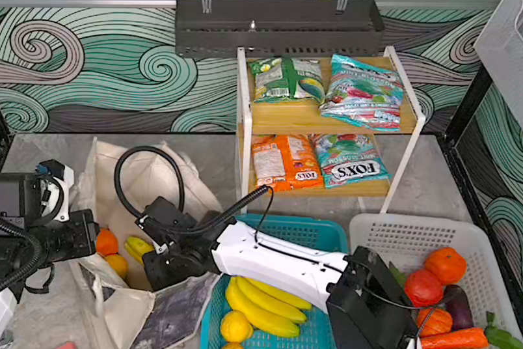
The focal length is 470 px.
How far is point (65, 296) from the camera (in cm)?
94.7
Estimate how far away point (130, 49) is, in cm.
108.5
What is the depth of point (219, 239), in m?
0.653
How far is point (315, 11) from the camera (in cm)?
97.2
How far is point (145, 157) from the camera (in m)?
0.867
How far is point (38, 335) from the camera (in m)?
0.899
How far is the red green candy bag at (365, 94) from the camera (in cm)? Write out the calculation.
Edge pixels: (330, 86), (400, 102)
Real span ≈ 11.7 cm
Span in the image = √((400 - 330)² + (102 - 86)²) = 72 px
Distance from the camera = focal length · real span / span in the image = 470 · 11.7 / 72 = 76.4 cm
